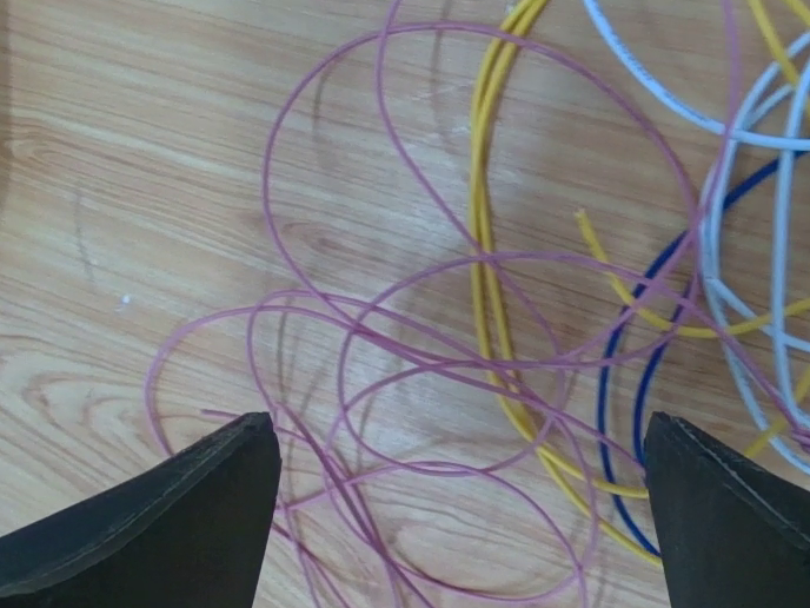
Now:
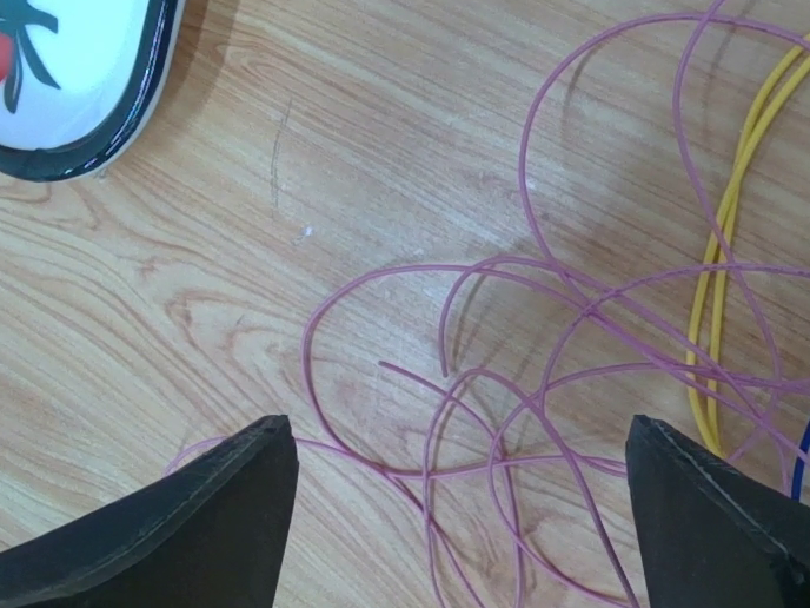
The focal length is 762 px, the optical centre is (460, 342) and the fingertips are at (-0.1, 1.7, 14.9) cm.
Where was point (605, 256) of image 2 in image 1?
[385, 268]
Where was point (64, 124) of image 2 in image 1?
out of view
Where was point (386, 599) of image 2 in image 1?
out of view
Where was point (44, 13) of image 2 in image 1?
out of view
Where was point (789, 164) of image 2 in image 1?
[526, 149]
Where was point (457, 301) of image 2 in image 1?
[270, 337]
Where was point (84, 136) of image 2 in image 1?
out of view
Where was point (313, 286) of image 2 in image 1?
[144, 349]
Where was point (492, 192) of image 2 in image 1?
[274, 230]
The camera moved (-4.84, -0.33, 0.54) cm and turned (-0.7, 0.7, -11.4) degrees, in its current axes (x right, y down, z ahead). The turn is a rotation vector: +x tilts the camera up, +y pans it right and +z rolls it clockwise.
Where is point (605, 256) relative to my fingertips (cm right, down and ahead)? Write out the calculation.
Match in image 1: (385, 268)
Lens distortion: small
Corrected for the turn = (385, 268) rotated by (0.7, -0.7, 11.4) degrees = (393, 244)
Shift in x = 393 − 605 = -212 px
Pixels from centre = 393 − 460 = -67 px
Depth = (focal length × move right − pixels from centre × move ahead) / shift = (762 × (-4.84) − (-67) × 0.54) / (-212) = (-3688.08 − (-36.18)) / (-212) = -3651.9 / (-212) = 17.2 cm
Right of the camera = (x − centre x) × depth / focal length = (605 − 460) × 17.2 / 762 = 3.3 cm
Down from the camera = (y − centre y) × depth / focal length = (256 − 342) × 17.2 / 762 = -1.9 cm
Offset = (right, down, depth) − fingertips = (3.3, -1.9, 17.2) − (-0.1, 1.7, 14.9) = (3.4, -3.6, 2.3) cm
Between the fingers? no
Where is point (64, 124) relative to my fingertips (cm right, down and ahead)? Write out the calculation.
Match in image 1: out of view, so can't triangulate
Depth by eye ≈ 19.7 cm
Right of the camera ≈ -10.4 cm
Down from the camera ≈ -5.7 cm
Offset = (right, down, depth) − fingertips = (-10.4, -5.7, 19.7) − (-0.1, 1.7, 14.9) = (-10.3, -7.4, 4.8) cm
Between the fingers? no
